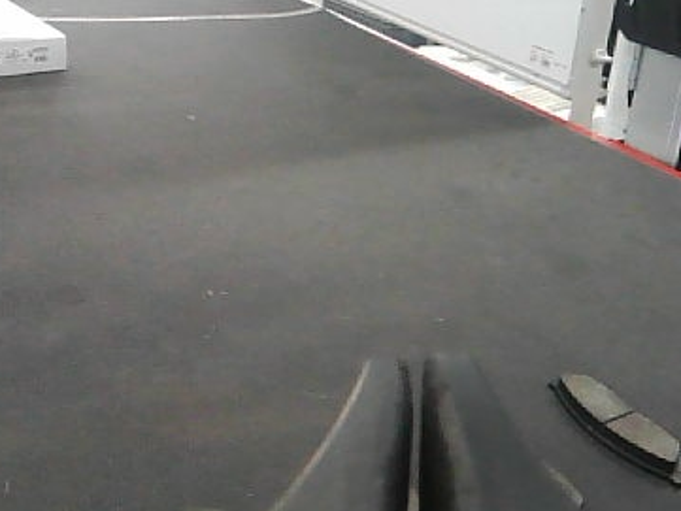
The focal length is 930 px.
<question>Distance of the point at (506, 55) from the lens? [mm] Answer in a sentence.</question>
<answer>From the viewpoint of this photo, the point at (506, 55) is 1362 millimetres away.</answer>
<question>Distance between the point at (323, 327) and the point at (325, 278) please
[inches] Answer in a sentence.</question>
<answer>The distance from the point at (323, 327) to the point at (325, 278) is 3.0 inches.</answer>
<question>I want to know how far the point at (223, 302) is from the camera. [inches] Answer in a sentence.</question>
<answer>The depth of the point at (223, 302) is 28.4 inches.</answer>
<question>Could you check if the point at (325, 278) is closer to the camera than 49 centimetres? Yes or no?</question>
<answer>No.</answer>
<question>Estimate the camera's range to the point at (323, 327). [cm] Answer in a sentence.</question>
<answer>The depth of the point at (323, 327) is 70.1 centimetres.</answer>
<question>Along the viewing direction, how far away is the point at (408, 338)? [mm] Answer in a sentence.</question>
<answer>From the lens, the point at (408, 338) is about 696 millimetres away.</answer>
